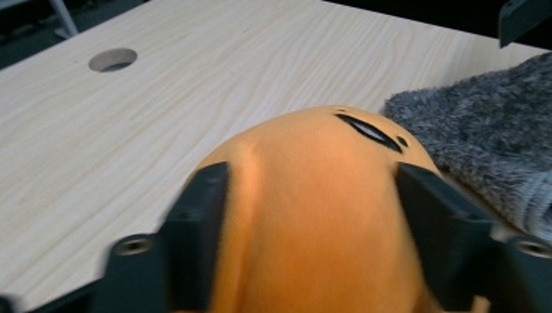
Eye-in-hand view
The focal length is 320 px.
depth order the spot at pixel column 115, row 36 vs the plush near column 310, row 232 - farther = spot at pixel column 115, row 36
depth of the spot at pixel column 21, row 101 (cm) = 30.6
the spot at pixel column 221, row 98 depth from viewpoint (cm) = 29.8
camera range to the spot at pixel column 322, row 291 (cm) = 8.4
